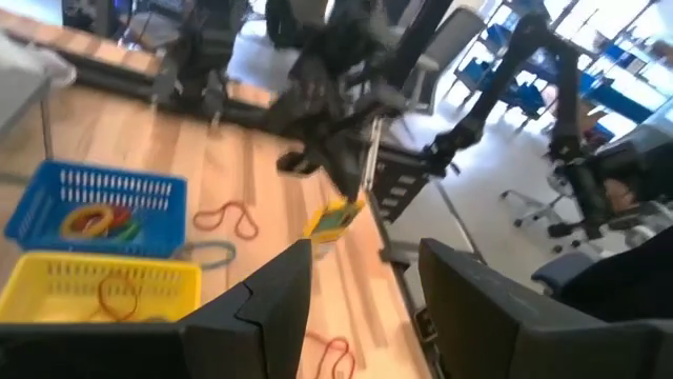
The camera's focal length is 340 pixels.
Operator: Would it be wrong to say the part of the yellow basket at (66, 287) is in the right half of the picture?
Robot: Yes.
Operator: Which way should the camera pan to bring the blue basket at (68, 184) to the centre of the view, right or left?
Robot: Left.
